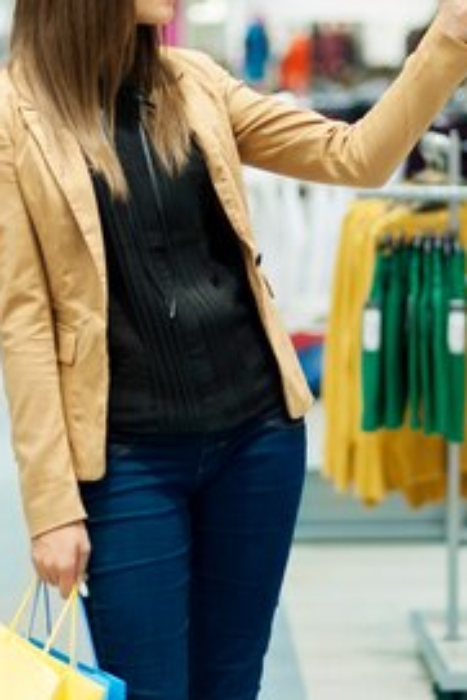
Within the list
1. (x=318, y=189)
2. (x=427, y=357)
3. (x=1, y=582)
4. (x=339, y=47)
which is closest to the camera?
(x=427, y=357)

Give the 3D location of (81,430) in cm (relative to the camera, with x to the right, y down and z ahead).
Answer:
(-18, 9, 256)

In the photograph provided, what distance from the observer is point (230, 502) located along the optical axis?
2.64 m

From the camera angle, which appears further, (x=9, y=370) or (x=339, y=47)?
(x=339, y=47)

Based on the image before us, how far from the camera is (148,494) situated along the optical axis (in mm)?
2583

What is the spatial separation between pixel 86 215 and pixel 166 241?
0.12m

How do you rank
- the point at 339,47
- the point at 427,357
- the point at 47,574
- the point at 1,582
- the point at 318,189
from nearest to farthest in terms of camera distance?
the point at 47,574
the point at 427,357
the point at 1,582
the point at 318,189
the point at 339,47

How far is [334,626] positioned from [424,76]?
2803mm

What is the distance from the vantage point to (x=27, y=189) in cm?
256

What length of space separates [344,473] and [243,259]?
257cm

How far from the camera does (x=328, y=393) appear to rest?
17.4 feet

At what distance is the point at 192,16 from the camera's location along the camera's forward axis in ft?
148

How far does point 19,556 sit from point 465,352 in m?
1.90

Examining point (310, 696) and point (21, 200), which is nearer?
point (21, 200)

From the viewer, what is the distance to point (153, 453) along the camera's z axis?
102 inches

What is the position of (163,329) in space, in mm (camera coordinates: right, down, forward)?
(-83, -25, 2586)

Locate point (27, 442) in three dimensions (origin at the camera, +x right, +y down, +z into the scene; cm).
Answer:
(-24, 11, 256)

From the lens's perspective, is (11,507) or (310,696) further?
(11,507)

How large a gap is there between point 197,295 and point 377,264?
6.34ft

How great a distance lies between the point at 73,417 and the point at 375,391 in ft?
6.55

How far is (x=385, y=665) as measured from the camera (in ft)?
16.1

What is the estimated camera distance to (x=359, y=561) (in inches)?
235

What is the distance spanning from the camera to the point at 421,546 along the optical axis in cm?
617
